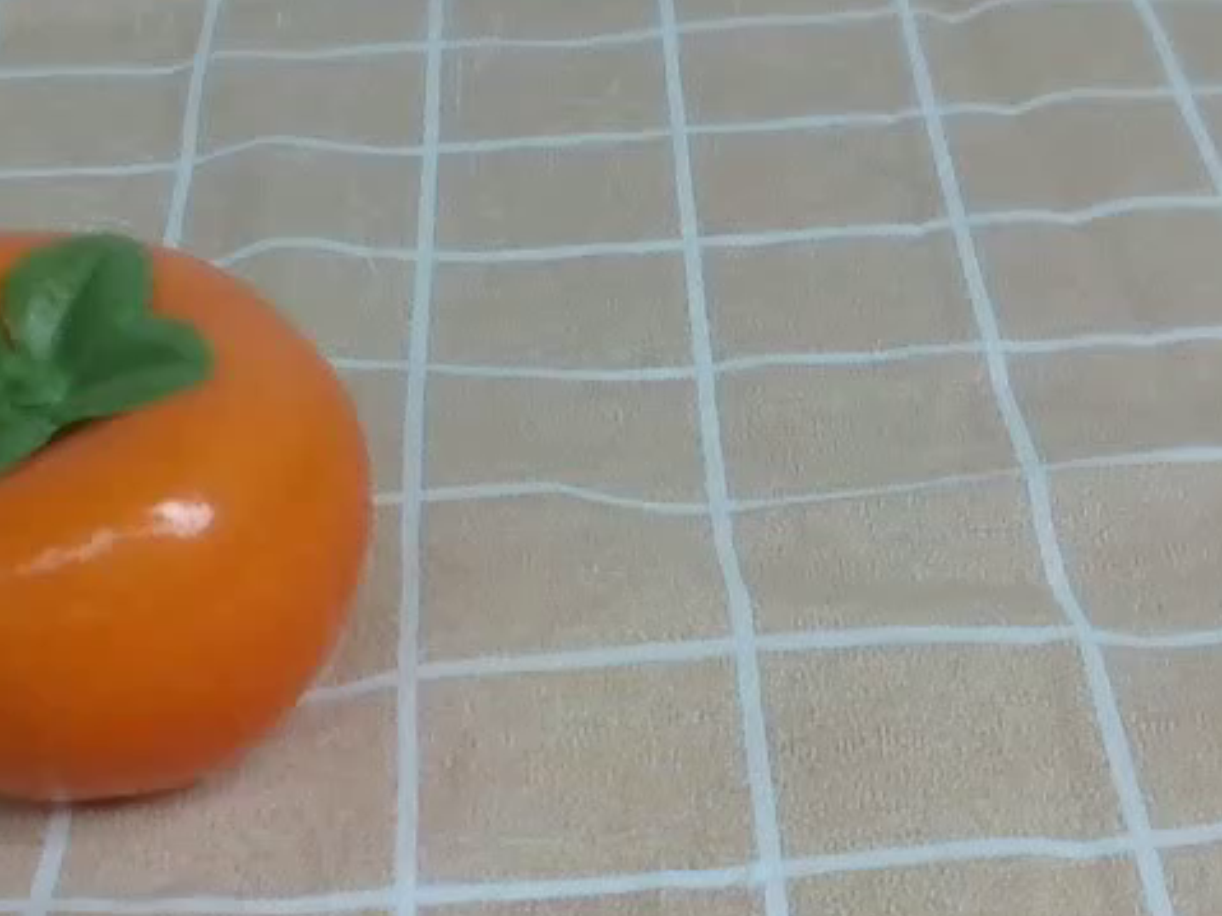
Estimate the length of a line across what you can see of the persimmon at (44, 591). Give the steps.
Actual span ≈ 7.7 cm
Edges: (44, 236), (44, 802)
Span in the image = 802 − 236 = 566 px
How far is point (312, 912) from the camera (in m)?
0.30
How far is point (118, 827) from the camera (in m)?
0.31
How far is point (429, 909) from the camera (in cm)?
29.7
